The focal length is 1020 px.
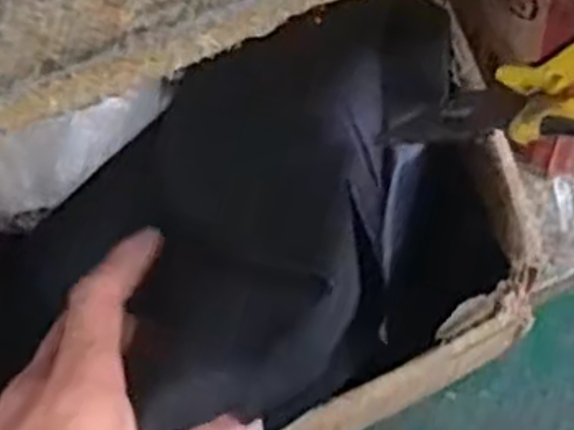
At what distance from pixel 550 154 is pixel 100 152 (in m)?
0.259

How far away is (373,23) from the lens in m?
0.485

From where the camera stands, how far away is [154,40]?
132 mm

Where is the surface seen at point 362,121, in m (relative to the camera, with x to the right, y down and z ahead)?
(0.033, -0.041, 0.443)

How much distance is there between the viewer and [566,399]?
0.721 metres

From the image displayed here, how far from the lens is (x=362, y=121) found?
1.454 ft

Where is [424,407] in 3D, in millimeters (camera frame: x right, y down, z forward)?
(99, 139, 738)

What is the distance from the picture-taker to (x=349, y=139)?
43.4 centimetres

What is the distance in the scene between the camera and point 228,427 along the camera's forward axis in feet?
1.322

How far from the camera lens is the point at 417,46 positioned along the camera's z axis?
484mm

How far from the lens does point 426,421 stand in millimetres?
735

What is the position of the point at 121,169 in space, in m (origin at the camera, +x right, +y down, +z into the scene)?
(-0.084, -0.024, 0.528)

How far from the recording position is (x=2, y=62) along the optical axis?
0.114m
